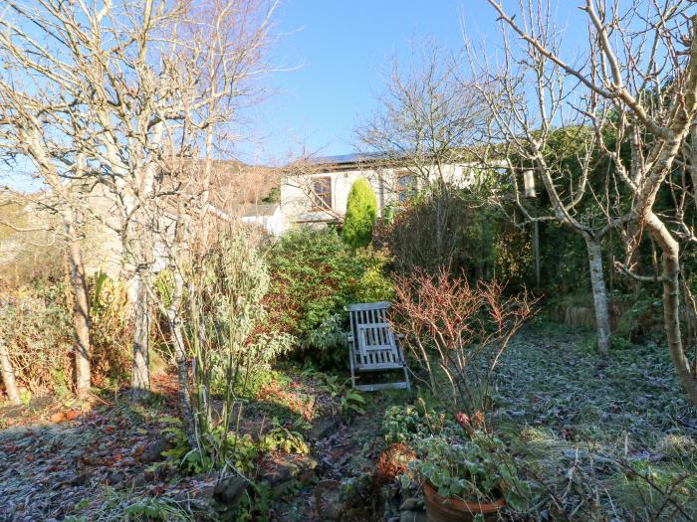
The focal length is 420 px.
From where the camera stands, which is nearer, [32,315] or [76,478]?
[76,478]

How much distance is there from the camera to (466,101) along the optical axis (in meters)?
11.0

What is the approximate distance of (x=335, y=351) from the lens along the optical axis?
5930 millimetres

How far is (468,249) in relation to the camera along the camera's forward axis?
8.25 meters

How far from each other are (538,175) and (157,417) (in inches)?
320

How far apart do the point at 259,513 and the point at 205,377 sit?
3.27 ft

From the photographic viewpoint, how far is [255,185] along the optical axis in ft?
22.1

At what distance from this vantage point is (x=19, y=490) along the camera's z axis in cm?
287

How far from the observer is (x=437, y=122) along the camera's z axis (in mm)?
11336

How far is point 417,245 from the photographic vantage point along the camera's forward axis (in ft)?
24.4

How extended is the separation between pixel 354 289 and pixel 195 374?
11.6 feet

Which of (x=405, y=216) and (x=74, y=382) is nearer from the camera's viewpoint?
(x=74, y=382)

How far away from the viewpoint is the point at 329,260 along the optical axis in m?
6.22

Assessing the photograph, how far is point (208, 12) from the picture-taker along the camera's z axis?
204 inches

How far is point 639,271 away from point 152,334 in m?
7.02

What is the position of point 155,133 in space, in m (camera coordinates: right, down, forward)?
(-2.29, -1.51, 4.96)

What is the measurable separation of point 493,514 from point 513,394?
8.01ft

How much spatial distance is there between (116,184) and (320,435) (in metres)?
3.01

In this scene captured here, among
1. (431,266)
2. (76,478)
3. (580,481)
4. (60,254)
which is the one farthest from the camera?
(431,266)

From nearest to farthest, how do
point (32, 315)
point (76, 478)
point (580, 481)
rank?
point (580, 481)
point (76, 478)
point (32, 315)

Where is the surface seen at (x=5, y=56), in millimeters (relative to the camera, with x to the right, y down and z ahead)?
(-3010, -1800, 3670)

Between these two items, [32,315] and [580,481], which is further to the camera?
[32,315]

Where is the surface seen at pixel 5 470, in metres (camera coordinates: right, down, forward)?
(-2.61, 1.60, 3.18)
